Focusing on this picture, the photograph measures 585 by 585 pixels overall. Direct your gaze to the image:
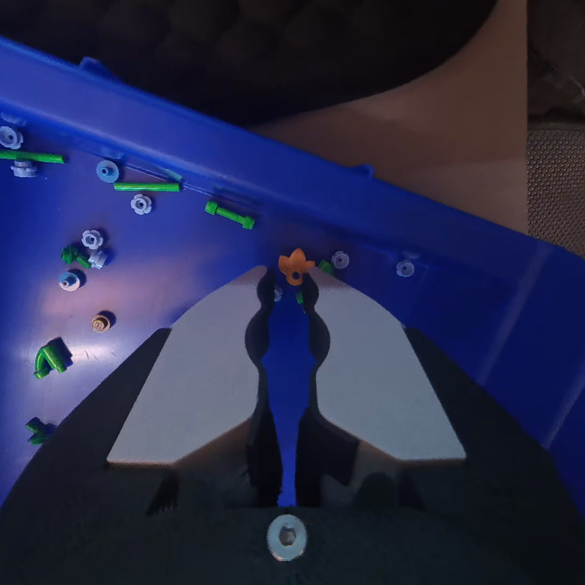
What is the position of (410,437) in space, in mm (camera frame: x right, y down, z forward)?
(22, 28, 67)

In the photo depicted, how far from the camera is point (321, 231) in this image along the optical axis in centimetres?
14.5

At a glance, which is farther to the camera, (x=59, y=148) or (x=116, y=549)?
(x=59, y=148)

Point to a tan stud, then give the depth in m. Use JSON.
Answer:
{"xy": [101, 323], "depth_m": 0.142}

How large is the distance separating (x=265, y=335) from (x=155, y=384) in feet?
0.11

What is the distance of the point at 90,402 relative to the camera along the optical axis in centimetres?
7.4

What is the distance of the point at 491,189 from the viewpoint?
0.499ft

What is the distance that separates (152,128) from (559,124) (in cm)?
23.2

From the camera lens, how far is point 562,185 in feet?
0.71

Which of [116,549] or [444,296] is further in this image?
[444,296]

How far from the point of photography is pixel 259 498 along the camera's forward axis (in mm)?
174

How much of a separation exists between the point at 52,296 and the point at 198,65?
104 millimetres

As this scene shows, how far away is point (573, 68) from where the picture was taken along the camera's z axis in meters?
0.18

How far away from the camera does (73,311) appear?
144 millimetres

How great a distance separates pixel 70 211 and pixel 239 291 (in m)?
0.08

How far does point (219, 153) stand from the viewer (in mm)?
91

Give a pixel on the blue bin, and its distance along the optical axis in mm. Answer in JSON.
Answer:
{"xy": [506, 331], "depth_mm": 112}

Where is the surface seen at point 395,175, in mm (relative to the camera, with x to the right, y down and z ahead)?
(42, -48, 146)
